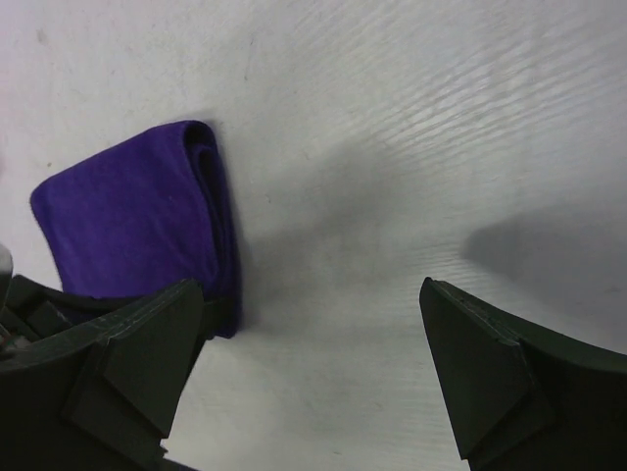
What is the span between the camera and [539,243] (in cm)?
14.1

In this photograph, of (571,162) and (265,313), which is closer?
(571,162)

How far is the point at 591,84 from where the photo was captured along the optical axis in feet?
0.399

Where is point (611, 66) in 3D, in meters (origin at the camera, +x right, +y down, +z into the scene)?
(0.093, -0.052, 0.118)

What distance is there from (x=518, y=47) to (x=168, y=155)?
202 mm

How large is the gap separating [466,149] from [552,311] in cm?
6.9

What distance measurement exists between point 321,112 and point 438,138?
6.0 centimetres

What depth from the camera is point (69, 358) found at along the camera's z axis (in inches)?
2.77

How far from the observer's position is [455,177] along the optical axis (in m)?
0.155

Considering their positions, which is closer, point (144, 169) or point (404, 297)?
point (404, 297)

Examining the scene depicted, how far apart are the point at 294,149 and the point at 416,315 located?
0.104 metres

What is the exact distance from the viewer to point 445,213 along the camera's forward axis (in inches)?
6.34

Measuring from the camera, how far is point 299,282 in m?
0.224

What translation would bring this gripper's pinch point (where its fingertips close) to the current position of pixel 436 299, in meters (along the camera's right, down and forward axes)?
(0.045, 0.003, -0.020)

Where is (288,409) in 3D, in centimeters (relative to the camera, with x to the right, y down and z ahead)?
(-1.6, 11.8, 25.9)

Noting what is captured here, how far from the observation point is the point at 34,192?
0.405 m

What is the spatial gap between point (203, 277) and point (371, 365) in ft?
0.415

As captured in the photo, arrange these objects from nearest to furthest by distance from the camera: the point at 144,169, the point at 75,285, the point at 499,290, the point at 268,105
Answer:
the point at 499,290, the point at 268,105, the point at 144,169, the point at 75,285

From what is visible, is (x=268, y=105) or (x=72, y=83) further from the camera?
(x=72, y=83)

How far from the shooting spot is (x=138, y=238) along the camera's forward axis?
30.6 cm

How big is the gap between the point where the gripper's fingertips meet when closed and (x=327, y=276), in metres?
0.061

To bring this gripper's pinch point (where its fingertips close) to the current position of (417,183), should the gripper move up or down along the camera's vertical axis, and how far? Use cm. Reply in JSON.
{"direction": "up", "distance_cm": 4.0}

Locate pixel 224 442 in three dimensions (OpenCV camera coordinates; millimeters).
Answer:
(-73, 176, 324)

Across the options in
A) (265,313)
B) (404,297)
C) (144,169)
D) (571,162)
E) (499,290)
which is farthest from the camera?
(144,169)

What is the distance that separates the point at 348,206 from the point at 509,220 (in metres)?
0.073

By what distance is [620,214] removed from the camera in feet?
0.409

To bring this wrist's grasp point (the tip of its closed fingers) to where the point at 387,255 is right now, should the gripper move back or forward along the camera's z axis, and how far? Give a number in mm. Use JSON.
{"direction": "forward", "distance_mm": 34}
